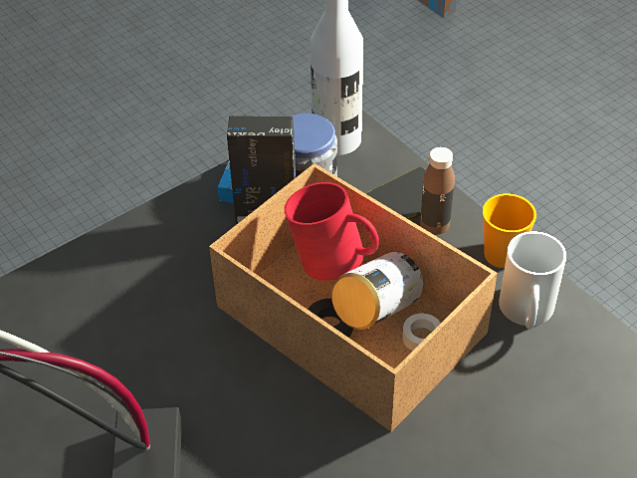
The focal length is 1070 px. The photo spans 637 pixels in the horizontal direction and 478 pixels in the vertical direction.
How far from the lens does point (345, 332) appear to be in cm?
138.4

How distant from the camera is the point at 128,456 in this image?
124.3 cm

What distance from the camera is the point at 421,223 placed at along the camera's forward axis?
5.013 ft

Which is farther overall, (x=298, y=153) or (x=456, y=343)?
(x=298, y=153)

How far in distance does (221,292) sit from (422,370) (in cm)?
29.4

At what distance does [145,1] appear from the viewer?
347.5cm

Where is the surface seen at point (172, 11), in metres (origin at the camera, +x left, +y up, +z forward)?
(0.467, 0.728, 3.436)

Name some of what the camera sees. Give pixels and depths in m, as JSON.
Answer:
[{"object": "can", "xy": [376, 290], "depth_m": 1.322}]

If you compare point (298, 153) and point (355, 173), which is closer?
point (298, 153)

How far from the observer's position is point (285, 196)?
1427mm

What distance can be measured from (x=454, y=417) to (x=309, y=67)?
2.062 metres

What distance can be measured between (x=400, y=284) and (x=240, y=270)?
204mm

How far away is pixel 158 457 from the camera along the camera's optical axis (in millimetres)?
1241

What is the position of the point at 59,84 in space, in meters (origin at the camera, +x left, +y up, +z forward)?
(0.772, 0.461, 3.198)

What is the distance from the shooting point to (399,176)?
159.4cm

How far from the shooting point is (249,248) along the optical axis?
55.99 inches

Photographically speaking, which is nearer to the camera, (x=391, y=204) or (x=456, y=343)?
(x=456, y=343)

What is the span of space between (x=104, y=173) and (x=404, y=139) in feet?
2.745
